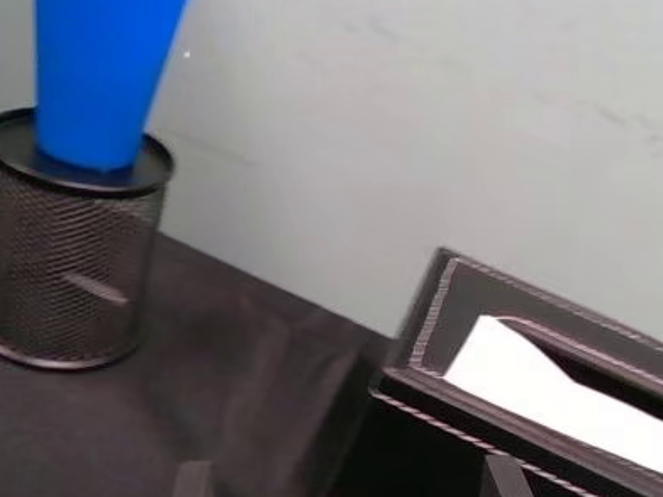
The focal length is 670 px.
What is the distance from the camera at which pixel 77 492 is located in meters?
0.252

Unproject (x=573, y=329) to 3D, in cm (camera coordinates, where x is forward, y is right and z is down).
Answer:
(29.7, 10.6, 3.6)

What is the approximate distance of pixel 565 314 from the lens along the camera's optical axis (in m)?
0.308

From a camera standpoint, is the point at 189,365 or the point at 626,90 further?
the point at 626,90

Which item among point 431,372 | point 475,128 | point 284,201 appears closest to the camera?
point 431,372

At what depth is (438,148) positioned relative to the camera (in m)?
0.682

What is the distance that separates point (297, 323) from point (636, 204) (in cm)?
40.6

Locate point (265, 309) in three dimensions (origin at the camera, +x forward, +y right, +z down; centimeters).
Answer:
(40.9, -4.1, 3.8)

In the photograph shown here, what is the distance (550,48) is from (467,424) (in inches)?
19.40

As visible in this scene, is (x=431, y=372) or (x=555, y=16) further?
(x=555, y=16)

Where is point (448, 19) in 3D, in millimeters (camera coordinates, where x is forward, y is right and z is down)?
(634, 109, -214)

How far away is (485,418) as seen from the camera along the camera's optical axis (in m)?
0.217

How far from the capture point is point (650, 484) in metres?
0.216

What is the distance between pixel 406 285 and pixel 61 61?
0.537 meters

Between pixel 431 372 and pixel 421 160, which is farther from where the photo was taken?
pixel 421 160

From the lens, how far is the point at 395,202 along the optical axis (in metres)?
0.714

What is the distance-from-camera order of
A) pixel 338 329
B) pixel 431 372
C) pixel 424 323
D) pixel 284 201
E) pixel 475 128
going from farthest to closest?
pixel 284 201, pixel 475 128, pixel 338 329, pixel 424 323, pixel 431 372

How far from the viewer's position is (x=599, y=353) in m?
0.285

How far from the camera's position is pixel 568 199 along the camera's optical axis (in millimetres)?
666

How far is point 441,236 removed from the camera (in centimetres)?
71.5

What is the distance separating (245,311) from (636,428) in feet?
0.747

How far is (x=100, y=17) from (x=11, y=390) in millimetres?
164

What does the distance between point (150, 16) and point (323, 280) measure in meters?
0.538
